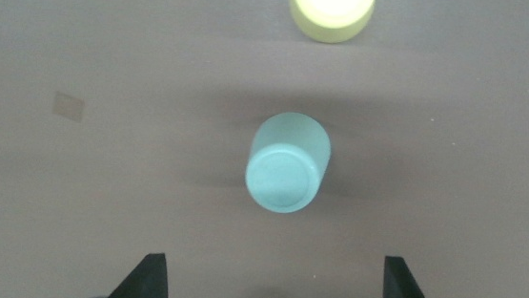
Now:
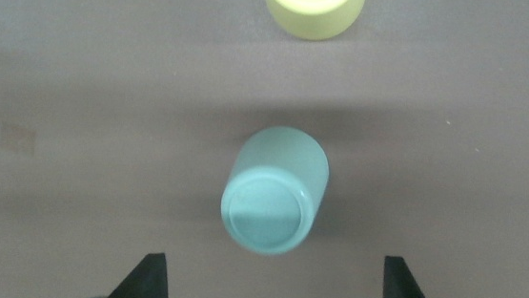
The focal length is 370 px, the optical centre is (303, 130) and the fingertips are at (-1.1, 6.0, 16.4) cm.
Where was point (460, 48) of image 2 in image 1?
[447, 58]
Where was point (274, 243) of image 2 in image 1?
[284, 205]
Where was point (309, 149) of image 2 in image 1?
[317, 132]
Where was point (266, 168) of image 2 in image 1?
[284, 145]
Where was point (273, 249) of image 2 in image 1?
[284, 209]
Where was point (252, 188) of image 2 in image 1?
[272, 160]
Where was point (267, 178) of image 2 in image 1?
[285, 153]
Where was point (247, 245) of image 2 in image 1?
[264, 205]
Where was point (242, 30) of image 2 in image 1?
[268, 29]
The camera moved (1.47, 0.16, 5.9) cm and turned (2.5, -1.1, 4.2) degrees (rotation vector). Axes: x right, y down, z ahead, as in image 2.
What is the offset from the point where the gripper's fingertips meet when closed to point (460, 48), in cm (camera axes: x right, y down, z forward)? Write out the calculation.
Match in image 1: (447, 58)
Lens distortion: small
Corrected for the turn = (447, 58) rotated by (-2.5, 1.1, -4.2) degrees = (449, 64)
Shift in y = 64 - 48 = 16 px
Pixels from centre = 64 - 130 = -66 px
Depth = (focal length * move down - pixels from centre * move ahead) / shift = (370 * 0.16 - (-66) * 5.9) / 16 = (59.2 - (-389.4)) / 16 = 448.6 / 16 = 28.0 cm
Right of the camera: about 12.0 cm
Down from the camera: about -6.3 cm
From the fingertips = (right, down, depth) - fingertips = (12.0, -6.3, 28.0) - (-1.1, 6.0, 16.4) = (13.1, -12.3, 11.6) cm
Would closing now pinch that exact spot? no
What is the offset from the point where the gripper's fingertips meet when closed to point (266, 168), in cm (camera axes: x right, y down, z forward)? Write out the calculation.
Match in image 1: (284, 145)
Lens distortion: small
Corrected for the turn = (284, 145) rotated by (-2.5, 1.1, -4.2) degrees = (293, 162)
Shift in x = 293 - 266 = 27 px
Pixels from centre = 293 - 303 = -10 px
Depth = (focal length * move right - pixels from centre * move ahead) / shift = (370 * 1.47 - (-10) * 5.9) / 27 = (543.9 - (-59)) / 27 = 602.9 / 27 = 22.3 cm
Right of the camera = (x - centre x) * depth / focal length = (266 - 303) * 22.3 / 370 = -2.2 cm
Down from the camera = (y - centre y) * depth / focal length = (168 - 130) * 22.3 / 370 = 2.3 cm
From the fingertips = (right, down, depth) - fingertips = (-2.2, 2.3, 22.3) - (-1.1, 6.0, 16.4) = (-1.1, -3.7, 5.9) cm
Would closing now pinch that exact spot? no
